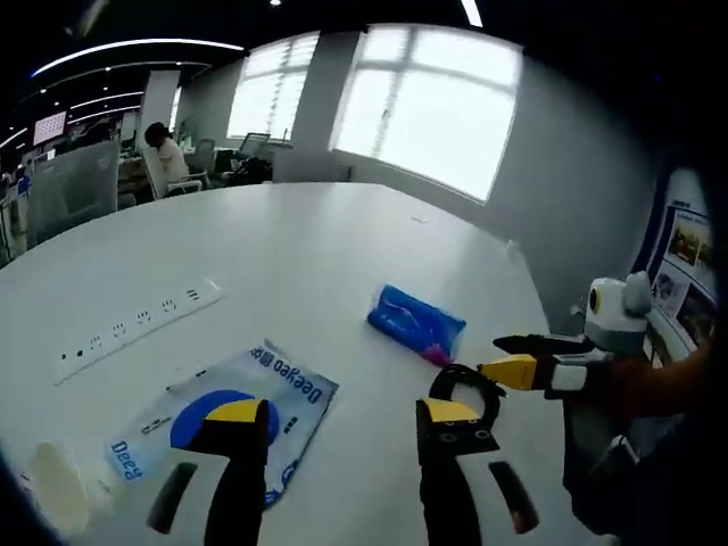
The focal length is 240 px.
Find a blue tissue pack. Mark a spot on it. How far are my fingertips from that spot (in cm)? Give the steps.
Where the fingertips would meet: at (350, 378), depth ≈ 12.4 cm
Blue tissue pack: at (411, 321), depth ≈ 31.4 cm
Ahead = object depth - fingertip depth = 31.4 - 12.4 = 19.0 cm
Right of the fingertips ≈ 7.7 cm
Down from the fingertips ≈ -0.2 cm
Total distance = √(ahead² + right² + down²) = √(19.0² + 7.7² + (-0.2)²) = 20.5 cm
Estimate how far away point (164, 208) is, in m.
0.513
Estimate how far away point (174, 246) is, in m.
0.375
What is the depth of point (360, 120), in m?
2.158
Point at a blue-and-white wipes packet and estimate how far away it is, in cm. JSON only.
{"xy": [299, 395], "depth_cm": 21.1}
